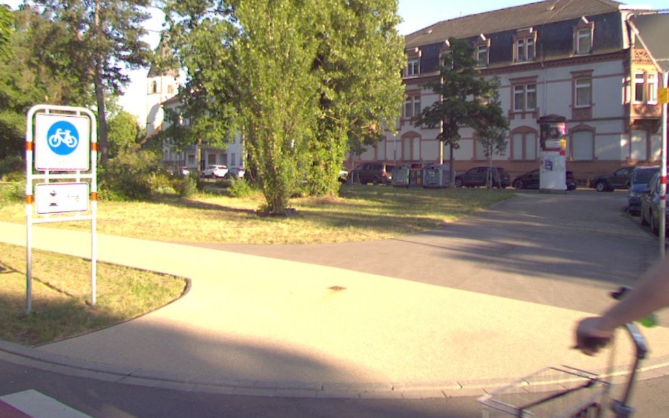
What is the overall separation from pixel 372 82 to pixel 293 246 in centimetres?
1113

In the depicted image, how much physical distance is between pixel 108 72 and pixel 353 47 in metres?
49.7

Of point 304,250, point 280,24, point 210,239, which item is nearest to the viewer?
point 304,250

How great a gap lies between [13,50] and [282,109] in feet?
19.6

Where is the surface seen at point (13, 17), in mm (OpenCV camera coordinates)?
(-6497, -3769, 12873)

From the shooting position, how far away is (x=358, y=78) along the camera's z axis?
69.8 feet

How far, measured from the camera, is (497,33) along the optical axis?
5160cm

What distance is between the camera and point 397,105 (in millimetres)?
21444

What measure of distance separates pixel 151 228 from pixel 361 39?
1029cm

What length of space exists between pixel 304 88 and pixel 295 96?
535mm

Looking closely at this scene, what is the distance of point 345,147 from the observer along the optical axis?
23.0 meters

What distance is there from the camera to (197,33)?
4088cm

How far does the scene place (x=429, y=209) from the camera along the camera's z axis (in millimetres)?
19209

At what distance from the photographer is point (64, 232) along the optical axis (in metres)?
13.7

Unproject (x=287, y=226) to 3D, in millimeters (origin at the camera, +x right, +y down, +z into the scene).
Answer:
(-977, 345, 13602)

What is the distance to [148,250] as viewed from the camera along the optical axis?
10.8 m

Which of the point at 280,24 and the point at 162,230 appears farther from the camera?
the point at 280,24

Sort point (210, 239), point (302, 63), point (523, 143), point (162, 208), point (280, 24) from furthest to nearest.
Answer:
point (523, 143) → point (162, 208) → point (302, 63) → point (280, 24) → point (210, 239)

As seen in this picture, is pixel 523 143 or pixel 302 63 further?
pixel 523 143

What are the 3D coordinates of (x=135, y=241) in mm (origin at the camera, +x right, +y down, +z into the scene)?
(-3651, 582, 11962)

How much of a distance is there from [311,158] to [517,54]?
39.1 metres

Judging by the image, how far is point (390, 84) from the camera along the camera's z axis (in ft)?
73.3

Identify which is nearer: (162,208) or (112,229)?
(112,229)
